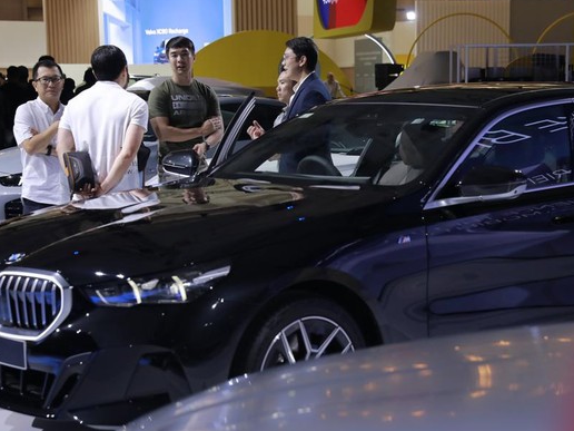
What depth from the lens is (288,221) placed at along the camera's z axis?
11.9 feet

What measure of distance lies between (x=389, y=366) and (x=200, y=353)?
3.94ft

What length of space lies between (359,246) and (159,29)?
13.6 meters

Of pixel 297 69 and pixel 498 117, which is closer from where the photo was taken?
pixel 498 117

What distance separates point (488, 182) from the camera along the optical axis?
3803 millimetres

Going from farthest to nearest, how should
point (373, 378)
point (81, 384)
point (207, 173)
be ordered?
point (207, 173)
point (81, 384)
point (373, 378)

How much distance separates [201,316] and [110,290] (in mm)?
305

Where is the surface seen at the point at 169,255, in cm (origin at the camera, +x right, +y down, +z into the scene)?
(-38, 13, 340)

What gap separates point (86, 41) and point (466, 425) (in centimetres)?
1895

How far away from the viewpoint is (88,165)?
4.85m

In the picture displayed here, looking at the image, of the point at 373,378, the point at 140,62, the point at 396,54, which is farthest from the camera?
the point at 396,54

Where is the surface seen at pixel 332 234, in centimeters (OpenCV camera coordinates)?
(16, 7, 361)

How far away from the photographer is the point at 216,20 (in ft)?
55.5

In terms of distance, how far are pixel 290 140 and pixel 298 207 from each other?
3.04 feet

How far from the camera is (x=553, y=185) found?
13.6 feet

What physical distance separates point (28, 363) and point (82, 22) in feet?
56.3

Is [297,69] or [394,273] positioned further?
[297,69]

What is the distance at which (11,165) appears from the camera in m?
8.03

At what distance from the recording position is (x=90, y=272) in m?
3.38

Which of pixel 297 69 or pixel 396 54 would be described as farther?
pixel 396 54

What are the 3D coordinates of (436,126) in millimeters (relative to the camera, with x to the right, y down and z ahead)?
(598, -356, 4144)

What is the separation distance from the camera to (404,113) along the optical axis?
4.34 m

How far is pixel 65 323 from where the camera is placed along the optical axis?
3354mm
